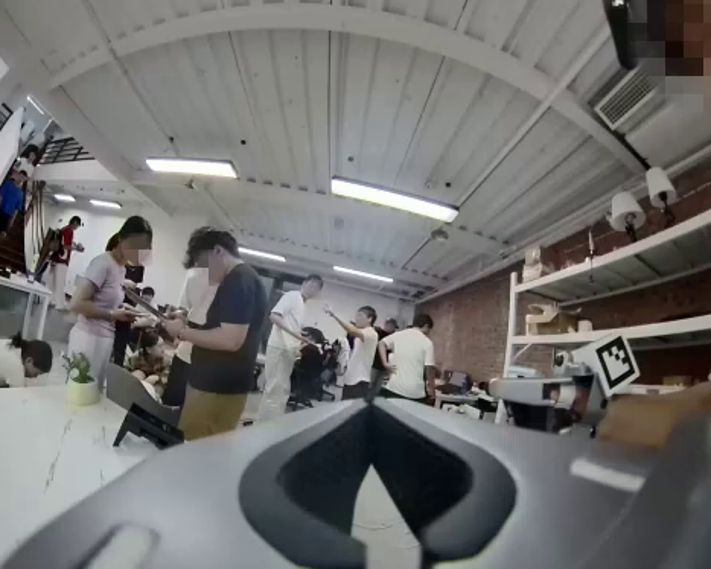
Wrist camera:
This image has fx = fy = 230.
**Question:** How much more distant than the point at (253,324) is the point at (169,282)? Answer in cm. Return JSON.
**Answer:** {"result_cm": 258}

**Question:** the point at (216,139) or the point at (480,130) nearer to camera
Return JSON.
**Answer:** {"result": "point at (480,130)"}

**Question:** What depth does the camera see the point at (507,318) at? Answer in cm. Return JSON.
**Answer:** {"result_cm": 254}

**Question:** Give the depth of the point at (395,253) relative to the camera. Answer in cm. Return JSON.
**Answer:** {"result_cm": 410}

